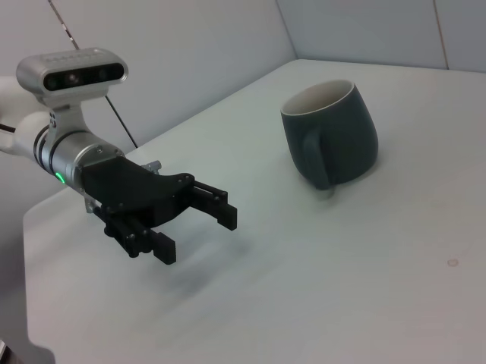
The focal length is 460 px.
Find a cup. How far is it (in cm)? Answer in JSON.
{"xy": [328, 123], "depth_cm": 44.8}
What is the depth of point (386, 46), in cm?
69.5
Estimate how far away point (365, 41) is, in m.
0.728
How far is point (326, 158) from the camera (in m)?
0.467
